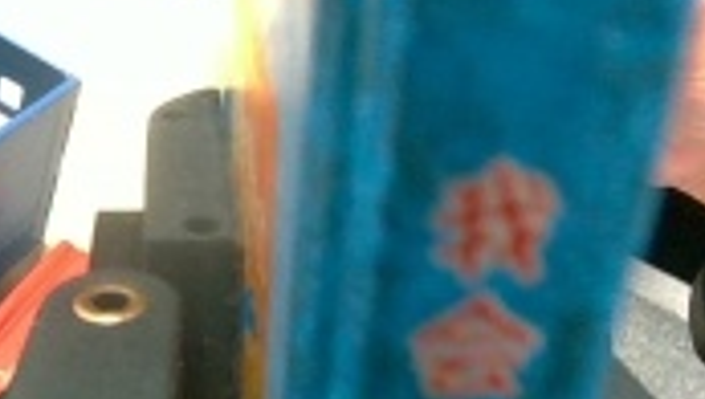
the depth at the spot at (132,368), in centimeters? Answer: About 6.6 centimeters.
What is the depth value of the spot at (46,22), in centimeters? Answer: 50.0 centimeters from the camera.
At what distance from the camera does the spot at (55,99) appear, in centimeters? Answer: 31.0 centimeters.
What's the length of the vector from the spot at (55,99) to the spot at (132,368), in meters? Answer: It comes to 0.265 meters.
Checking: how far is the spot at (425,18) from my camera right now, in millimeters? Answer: It's 37 millimeters away.
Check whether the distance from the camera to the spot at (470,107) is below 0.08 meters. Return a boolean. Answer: True
